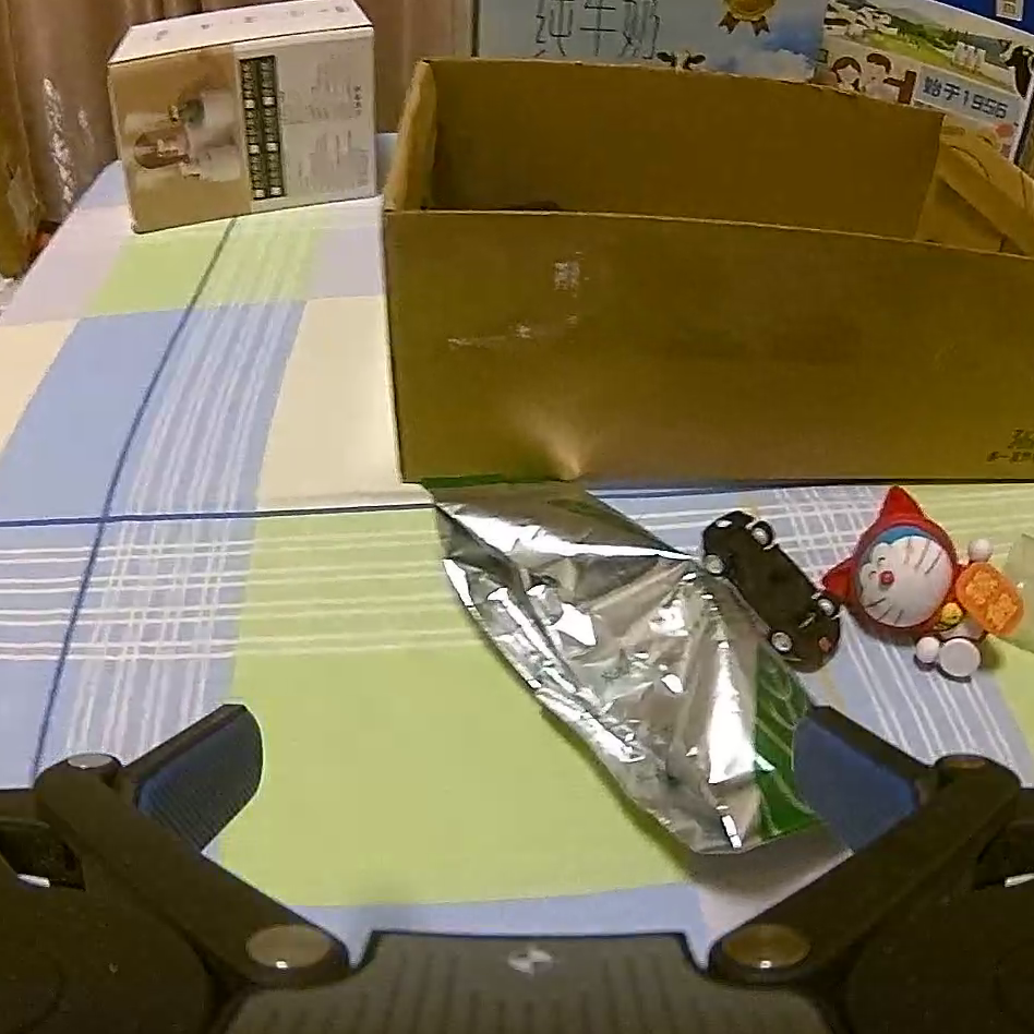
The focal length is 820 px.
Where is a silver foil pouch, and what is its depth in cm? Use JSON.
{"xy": [637, 648], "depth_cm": 25.6}
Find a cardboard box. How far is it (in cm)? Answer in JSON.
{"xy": [644, 274], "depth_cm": 27.7}
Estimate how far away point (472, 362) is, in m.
0.303
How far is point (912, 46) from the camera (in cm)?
53.8
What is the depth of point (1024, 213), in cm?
36.0
